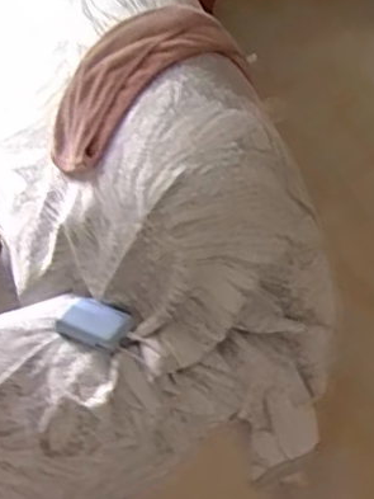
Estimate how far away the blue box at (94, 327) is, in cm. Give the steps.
Opposite edges: (63, 311), (126, 337)
True span ≈ 10.6 cm
Apparent span = √((126 - 63)² + (337 - 311)²) = 68 px
Focal length ≈ 750 px
Distance from the camera = focal length × true span / apparent span = 750 × 10.6 / 68 = 116.9 cm
